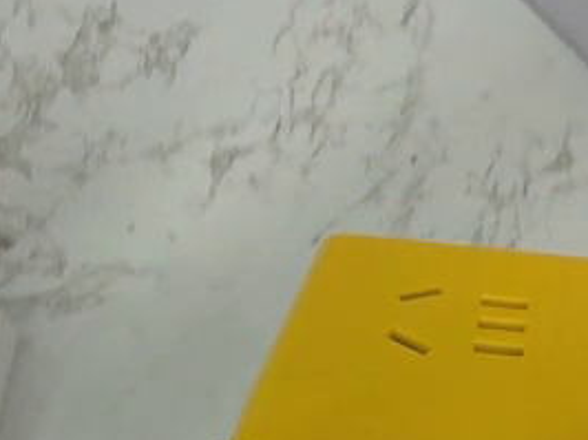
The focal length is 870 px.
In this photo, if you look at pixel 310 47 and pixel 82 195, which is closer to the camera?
pixel 82 195

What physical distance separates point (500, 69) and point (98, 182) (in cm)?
28.9

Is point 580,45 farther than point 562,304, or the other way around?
point 580,45

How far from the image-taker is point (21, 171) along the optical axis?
518 millimetres

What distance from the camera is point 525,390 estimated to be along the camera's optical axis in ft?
0.398

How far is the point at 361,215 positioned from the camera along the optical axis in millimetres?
548

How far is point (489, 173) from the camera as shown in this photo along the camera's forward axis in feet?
1.911

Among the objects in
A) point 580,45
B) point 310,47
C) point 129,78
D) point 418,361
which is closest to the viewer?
point 418,361

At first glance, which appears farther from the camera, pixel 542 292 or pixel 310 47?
pixel 310 47

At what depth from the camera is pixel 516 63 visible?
63.0 centimetres

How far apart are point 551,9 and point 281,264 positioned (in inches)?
11.74

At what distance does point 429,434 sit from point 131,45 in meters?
0.488

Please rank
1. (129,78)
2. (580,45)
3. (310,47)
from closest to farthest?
(129,78) → (310,47) → (580,45)

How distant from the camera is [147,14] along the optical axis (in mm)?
584

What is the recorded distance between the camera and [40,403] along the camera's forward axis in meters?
0.462

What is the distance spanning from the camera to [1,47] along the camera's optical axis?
55.2 centimetres

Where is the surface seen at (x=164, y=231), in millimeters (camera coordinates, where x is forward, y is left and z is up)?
(518, 72, -8)

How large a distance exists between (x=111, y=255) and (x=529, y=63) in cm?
32.9

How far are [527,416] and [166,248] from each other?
0.410 meters

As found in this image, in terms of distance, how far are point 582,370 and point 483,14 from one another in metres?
0.557

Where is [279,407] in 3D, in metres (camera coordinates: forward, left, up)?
(0.124, 0.002, -0.027)

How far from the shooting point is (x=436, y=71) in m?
0.612

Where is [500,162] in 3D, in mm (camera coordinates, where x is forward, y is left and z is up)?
(588, -141, 40)
